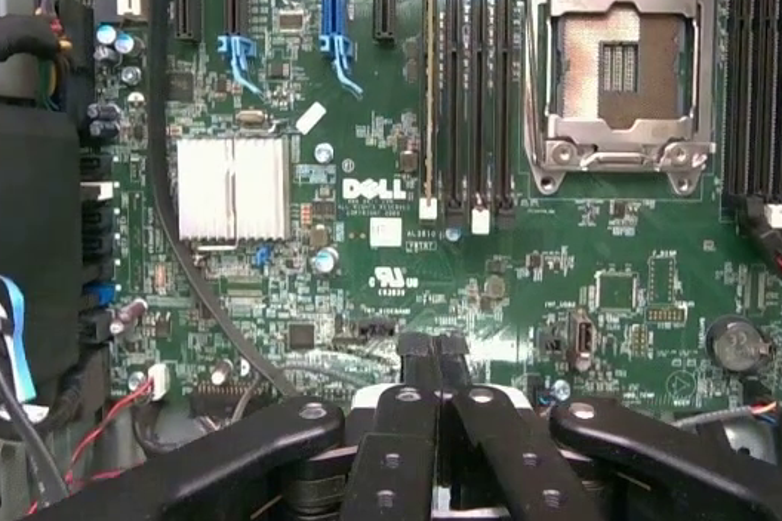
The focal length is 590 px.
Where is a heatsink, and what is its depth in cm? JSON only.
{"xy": [231, 178], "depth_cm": 23.8}
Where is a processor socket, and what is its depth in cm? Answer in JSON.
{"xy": [619, 30], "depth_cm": 23.5}
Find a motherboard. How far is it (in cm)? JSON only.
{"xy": [482, 107], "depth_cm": 23.7}
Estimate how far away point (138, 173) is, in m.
0.25
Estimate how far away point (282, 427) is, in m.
0.10
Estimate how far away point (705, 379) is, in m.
0.24
